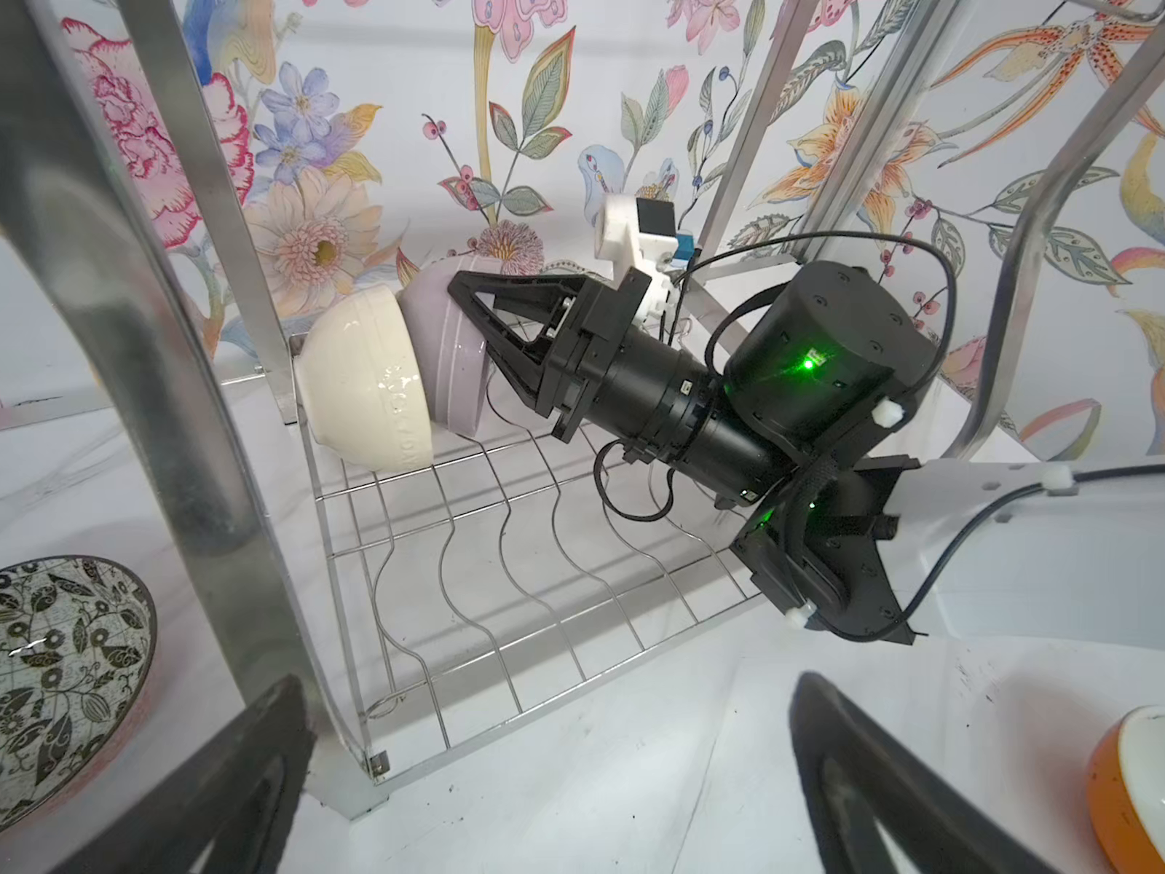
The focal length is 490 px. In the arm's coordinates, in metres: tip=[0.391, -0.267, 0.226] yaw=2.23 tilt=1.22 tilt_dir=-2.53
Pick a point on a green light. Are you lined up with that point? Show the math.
Green light: pixel (808, 363)
Going straight down, the gripper lands at: (491, 836)
Offset right in the image ≈ 0.110 m
Offset up in the image ≈ 0.127 m
Image right, in the arm's axes = (cos(yaw), sin(yaw)) = (cos(2.23), sin(2.23)) = (-0.612, 0.790)
Image up, in the arm's axes = (-sin(yaw), cos(yaw)) = (-0.790, -0.612)
Move = offset right × image right + offset up × image up = 0.110 × (-0.612, 0.790) + 0.127 × (-0.790, -0.612) = (-0.168, 0.009) m
Target = tip + move = (0.391, -0.267) + (-0.168, 0.009) = (0.223, -0.258) m
Length of the move = √((-0.168)² + 0.009²) = 0.168 m
Lined up (within 0.02 m)? 0.168 ≥ 0.02, so no
